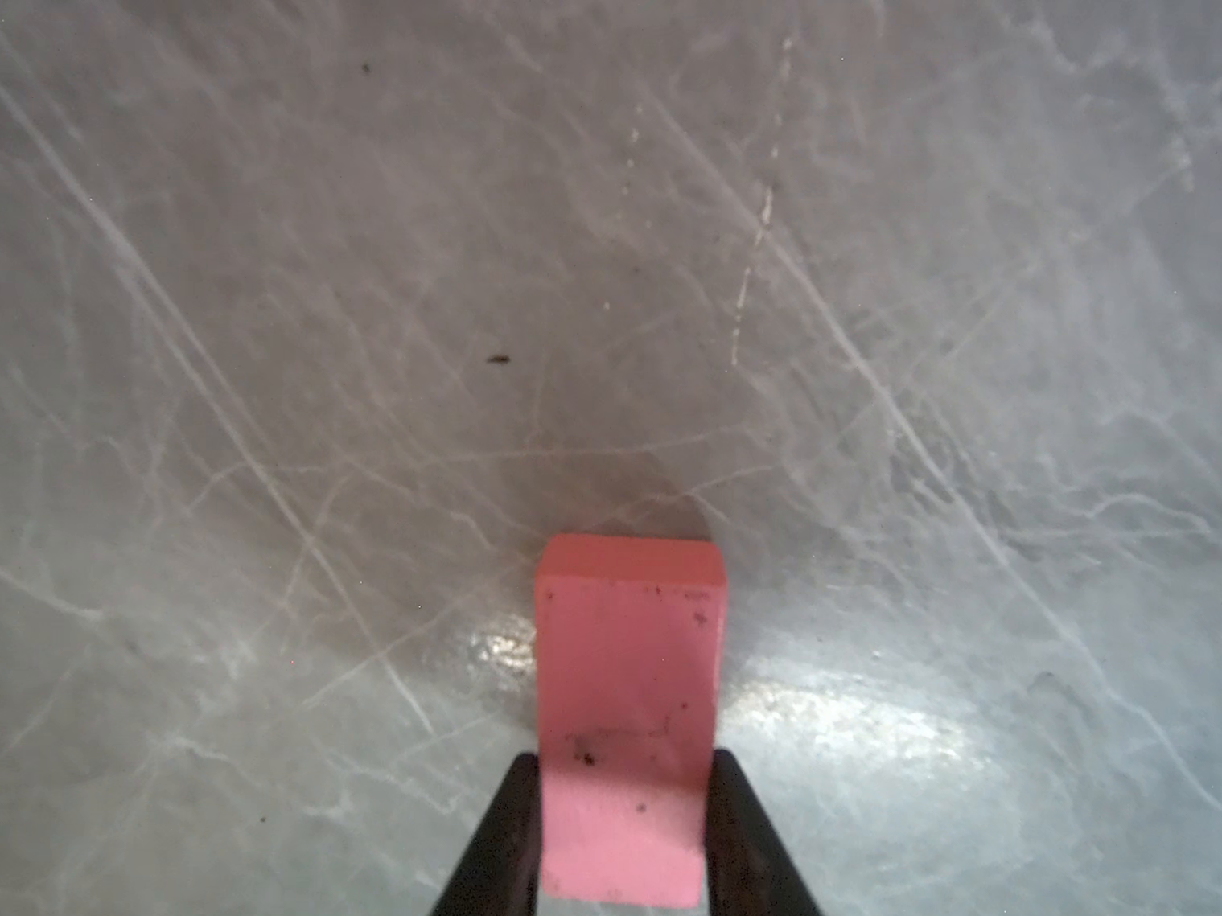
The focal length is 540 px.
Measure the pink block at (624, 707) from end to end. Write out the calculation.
Actual size ≈ 6.1 cm
Opposite edges: (614, 901), (634, 538)
Size in pixels = √((634 − 614)² + (901 − 538)²) = 364 px
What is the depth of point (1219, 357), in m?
0.080
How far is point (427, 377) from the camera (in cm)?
8.8
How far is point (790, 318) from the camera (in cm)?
8.2
